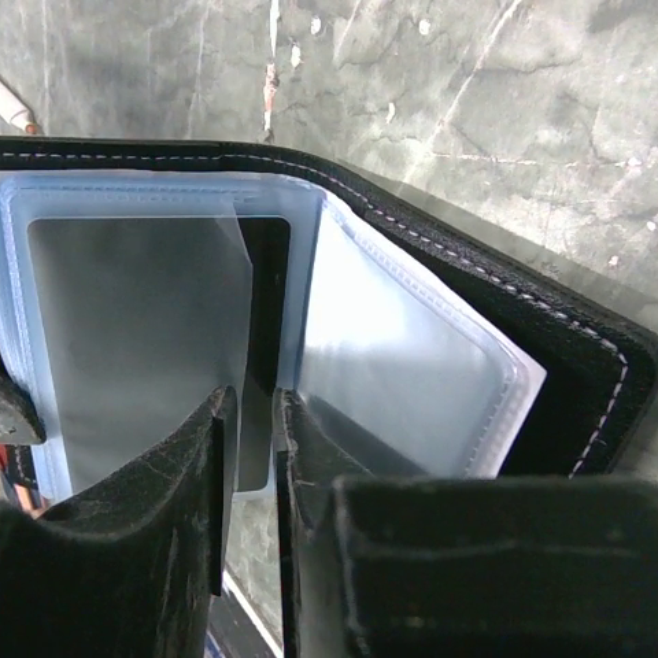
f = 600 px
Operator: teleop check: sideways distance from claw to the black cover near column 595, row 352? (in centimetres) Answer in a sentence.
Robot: The lateral move that lines the hand up with the black cover near column 595, row 352 is 5.0 cm right.
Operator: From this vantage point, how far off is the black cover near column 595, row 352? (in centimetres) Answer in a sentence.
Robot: Seen from the camera, the black cover near column 595, row 352 lies at a depth of 8.2 cm.
